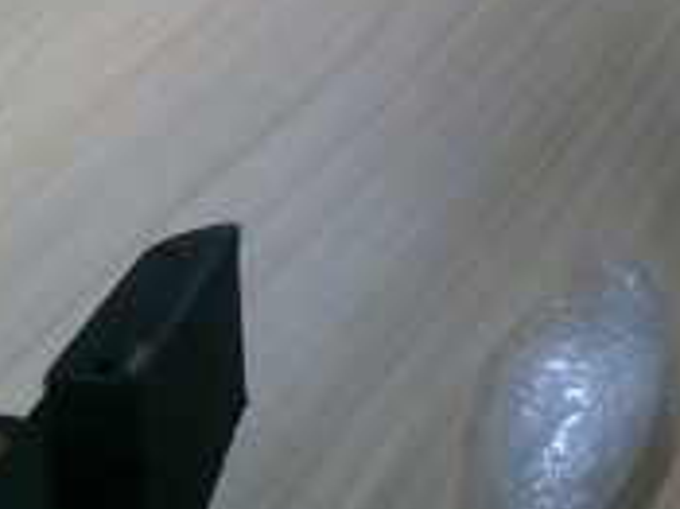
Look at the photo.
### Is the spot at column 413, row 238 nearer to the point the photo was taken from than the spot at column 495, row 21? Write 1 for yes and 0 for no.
1

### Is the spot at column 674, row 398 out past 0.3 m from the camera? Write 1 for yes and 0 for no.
0

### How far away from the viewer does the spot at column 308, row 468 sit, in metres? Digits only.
0.138

